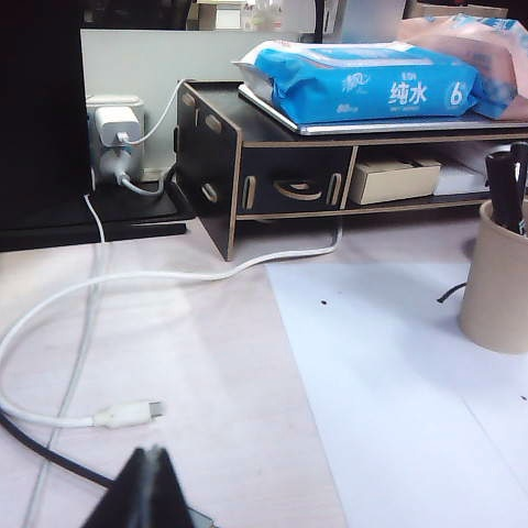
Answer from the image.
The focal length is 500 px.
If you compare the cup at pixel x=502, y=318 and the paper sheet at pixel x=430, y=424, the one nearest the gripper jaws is the paper sheet.
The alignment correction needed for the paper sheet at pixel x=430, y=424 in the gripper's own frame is 5.7 inches to the right and 5.9 inches down.
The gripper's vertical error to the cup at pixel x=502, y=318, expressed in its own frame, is 4.9 inches down.
